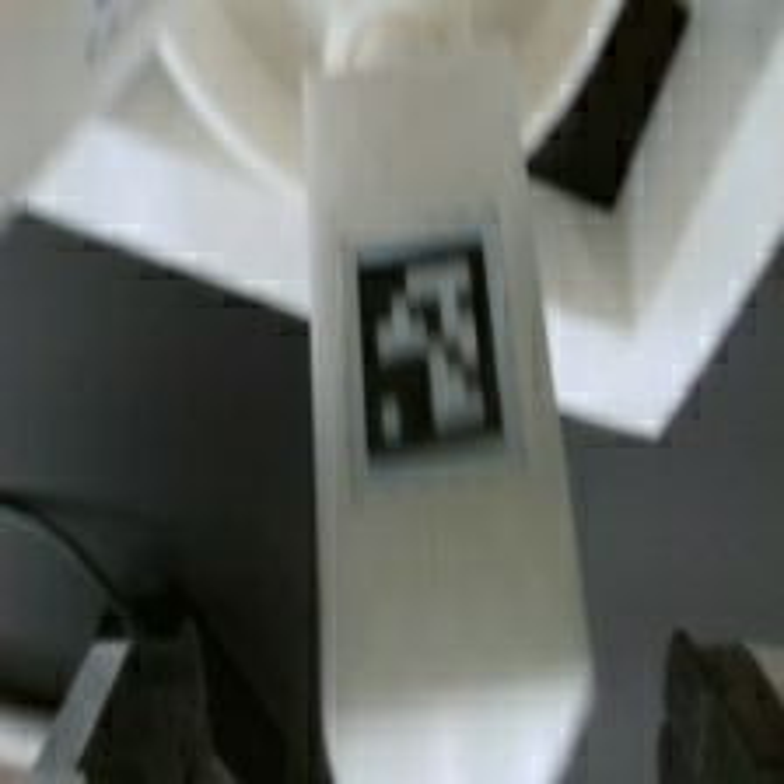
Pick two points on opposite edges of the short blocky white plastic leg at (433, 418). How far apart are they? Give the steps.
Physical size ≈ 3.5 cm
Opposite edges: (316, 423), (554, 414)
Size in the image = √((554 − 316)² + (423 − 414)²) = 238 px
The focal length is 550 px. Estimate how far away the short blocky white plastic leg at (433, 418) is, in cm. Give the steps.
Distance from the camera = focal length × physical size ÷ size in the image = 550 × 3.5 ÷ 238 = 8.1 cm
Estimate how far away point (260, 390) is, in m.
0.205
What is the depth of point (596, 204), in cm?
15.9
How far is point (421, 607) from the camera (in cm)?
7.6
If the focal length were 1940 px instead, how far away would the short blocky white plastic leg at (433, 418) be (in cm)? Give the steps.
Distance from the camera = focal length × physical size ÷ size in the image = 1940 × 3.5 ÷ 238 = 28.5 cm
